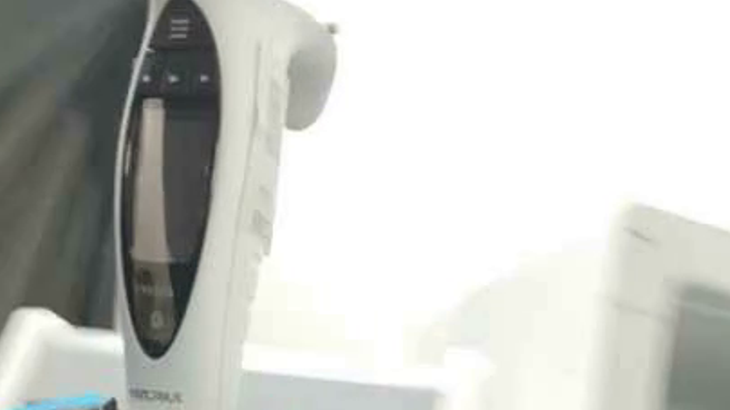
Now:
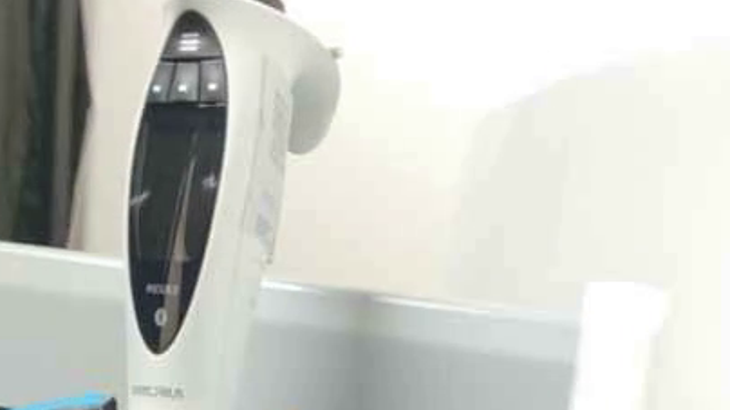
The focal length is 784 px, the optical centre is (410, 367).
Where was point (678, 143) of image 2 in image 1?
[507, 307]
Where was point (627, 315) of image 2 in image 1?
[466, 363]
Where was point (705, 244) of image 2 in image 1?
[516, 351]
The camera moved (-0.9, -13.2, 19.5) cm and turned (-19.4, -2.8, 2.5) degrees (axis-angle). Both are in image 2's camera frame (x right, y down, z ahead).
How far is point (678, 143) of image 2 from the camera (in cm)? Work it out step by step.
Same point in image 1: (507, 307)
Lens distortion: small
Without the rotation = (507, 307) rotated by (19.4, 2.8, -2.5) degrees = (548, 14)
Shift in x = 548 - 678 = -130 px
Pixels from centre = 548 - 410 = 138 px
Depth = (focal length · move right - pixels from centre · move ahead) / shift = (784 · (-0.9) - 138 · 19.5) / (-130) = (-705.6 - 2691) / (-130) = -3396.6 / (-130) = 26.1 cm
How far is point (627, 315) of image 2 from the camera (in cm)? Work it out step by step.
Same point in image 1: (466, 363)
Lens distortion: small
Without the rotation = (466, 363) rotated by (19.4, 2.8, -2.5) degrees = (503, 82)
Shift in y = 82 - 315 = -233 px
Pixels from centre = 82 - 367 = -285 px
Depth = (focal length · move down - pixels from centre · move ahead) / shift = (784 · (-13.2) - (-285) · 19.5) / (-233) = (-10348.8 - (-5557.5)) / (-233) = -4791.3 / (-233) = 20.6 cm
